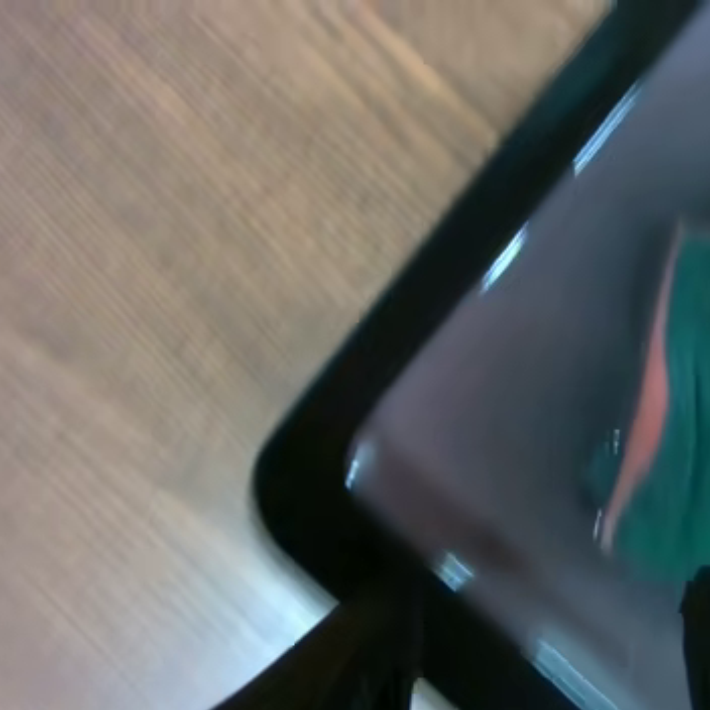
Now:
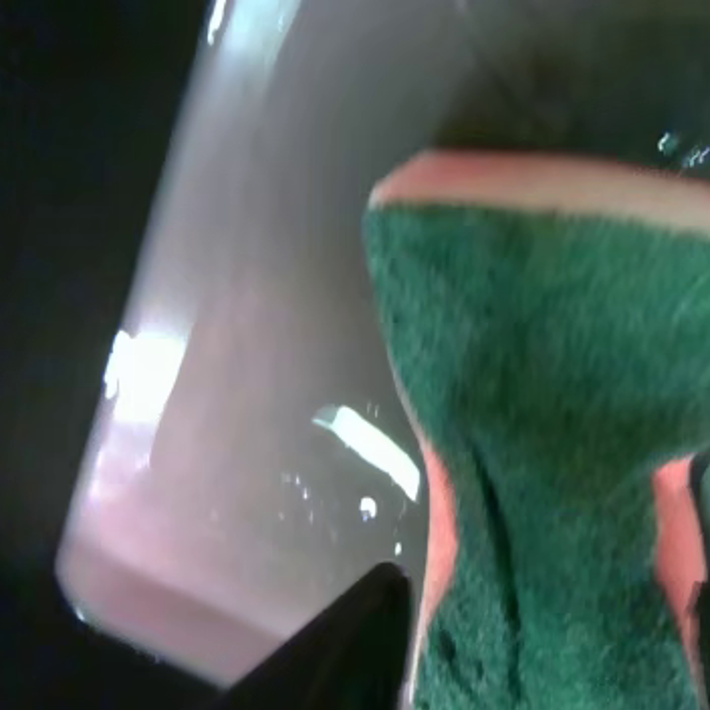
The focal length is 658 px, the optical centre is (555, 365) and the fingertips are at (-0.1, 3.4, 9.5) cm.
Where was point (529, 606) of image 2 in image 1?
out of view
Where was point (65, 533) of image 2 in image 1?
[369, 414]
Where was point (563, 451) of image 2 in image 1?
out of view
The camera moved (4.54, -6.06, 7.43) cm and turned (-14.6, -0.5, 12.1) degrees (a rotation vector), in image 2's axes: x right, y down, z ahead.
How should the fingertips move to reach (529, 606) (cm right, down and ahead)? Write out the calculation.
Match in image 1: out of view, so can't triangulate
Depth ≈ 9.7 cm
Right of the camera = (x - centre x) · depth / focal length = (529 - 555) · 9.7 / 658 = -0.4 cm
Down from the camera = (y - centre y) · depth / focal length = (606 - 365) · 9.7 / 658 = 3.6 cm
Offset = (right, down, depth) - fingertips = (-0.4, 3.6, 9.7) - (-0.1, 3.4, 9.5) = (-0.3, 0.2, 0.2) cm
If I closed now, would that point be between the fingertips? yes
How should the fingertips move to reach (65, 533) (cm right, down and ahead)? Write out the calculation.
Match in image 1: (369, 414)
Lens distortion: small
Without the rotation = (369, 414) rotated by (14.6, 0.5, -12.1) degrees = (371, 284)
Parallax in x = 371 - 65 = 306 px
Pixels from centre = 371 - 555 = -184 px
Depth = (focal length · move right - pixels from centre · move ahead) / parallax = (658 · 4.54 - (-184) · 7.43) / 306 = (2987.32 - (-1367.12)) / 306 = 4354.44 / 306 = 14.2 cm
Right of the camera = (x - centre x) · depth / focal length = (65 - 555) · 14.2 / 658 = -10.6 cm
Down from the camera = (y - centre y) · depth / focal length = (533 - 365) · 14.2 / 658 = 3.6 cm
Offset = (right, down, depth) - fingertips = (-10.6, 3.6, 14.2) - (-0.1, 3.4, 9.5) = (-10.5, 0.2, 4.7) cm
If I closed now, would that point be between the fingertips? no
